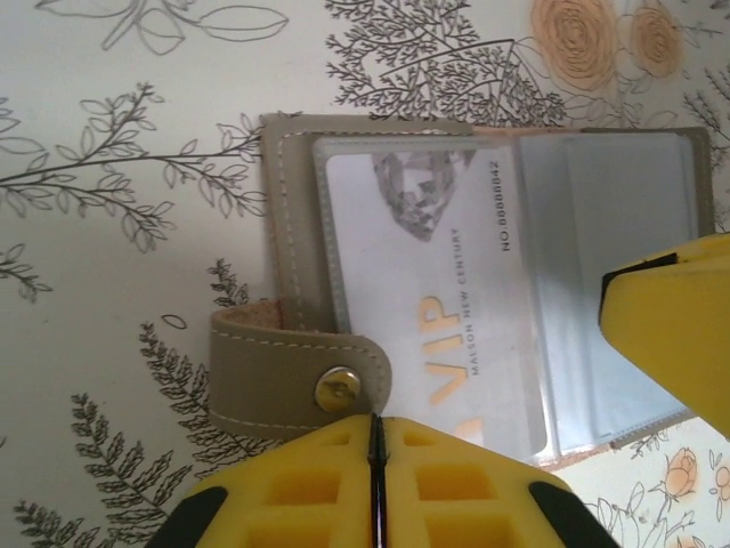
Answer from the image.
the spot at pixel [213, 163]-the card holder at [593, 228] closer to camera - The spot at pixel [213, 163]
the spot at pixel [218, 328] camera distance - 85 mm
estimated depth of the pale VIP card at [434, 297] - 112 mm
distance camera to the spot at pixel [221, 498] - 61 mm
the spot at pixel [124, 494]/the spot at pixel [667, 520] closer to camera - The spot at pixel [124, 494]
